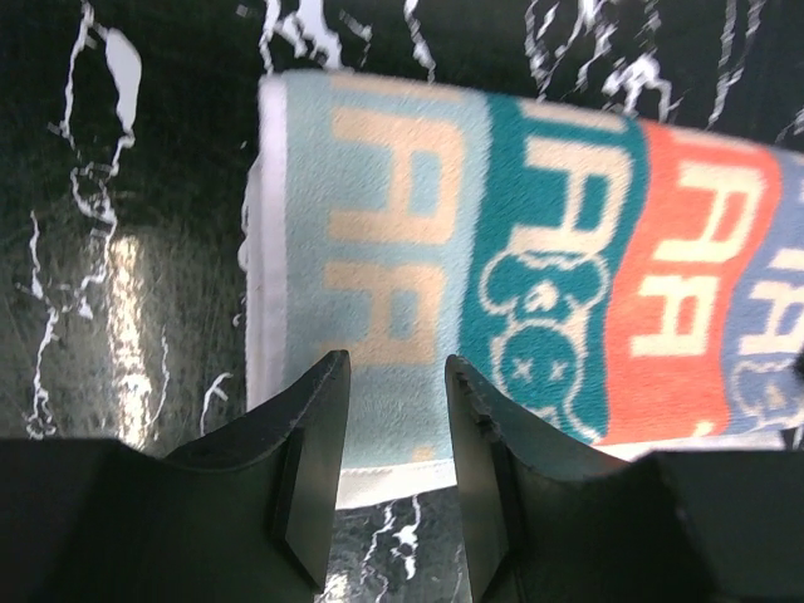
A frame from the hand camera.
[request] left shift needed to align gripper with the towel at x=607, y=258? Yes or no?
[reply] no
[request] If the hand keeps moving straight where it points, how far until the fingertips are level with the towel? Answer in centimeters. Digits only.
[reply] 4
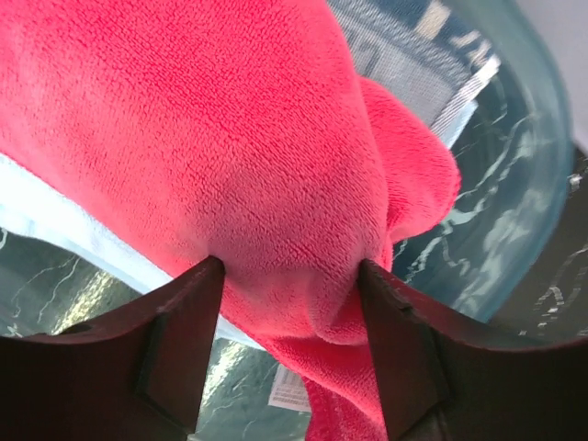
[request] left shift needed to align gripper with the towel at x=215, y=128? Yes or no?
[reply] yes
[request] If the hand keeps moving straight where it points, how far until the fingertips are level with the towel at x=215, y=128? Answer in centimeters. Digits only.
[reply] 2
